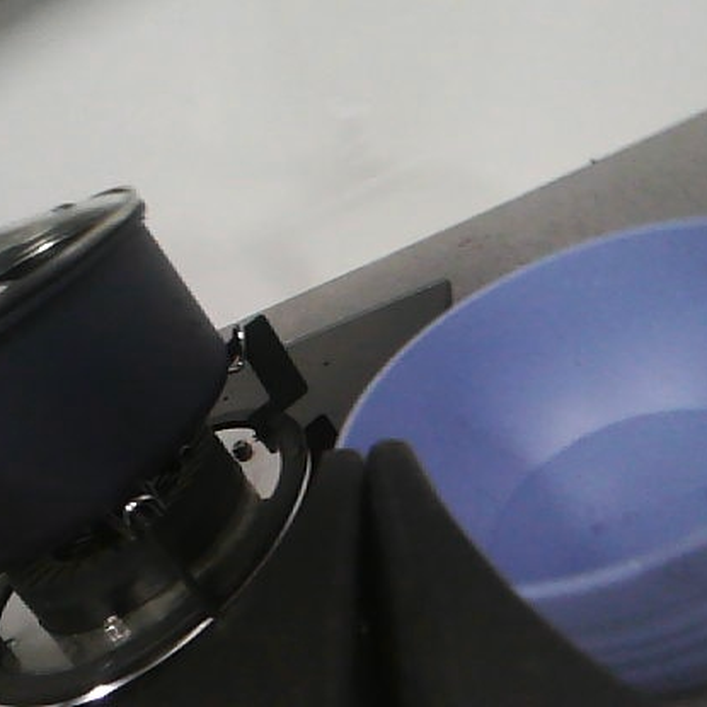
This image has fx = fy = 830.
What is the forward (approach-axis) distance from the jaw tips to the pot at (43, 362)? Around 17.3 centimeters
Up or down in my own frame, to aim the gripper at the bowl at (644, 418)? Down
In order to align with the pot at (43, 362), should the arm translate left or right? Left
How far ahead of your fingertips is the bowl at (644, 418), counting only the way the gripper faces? Around 15.6 centimeters
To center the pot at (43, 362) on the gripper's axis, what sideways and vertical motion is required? Left: 11.4 centimeters, down: 6.1 centimeters
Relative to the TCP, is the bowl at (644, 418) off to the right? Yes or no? Yes
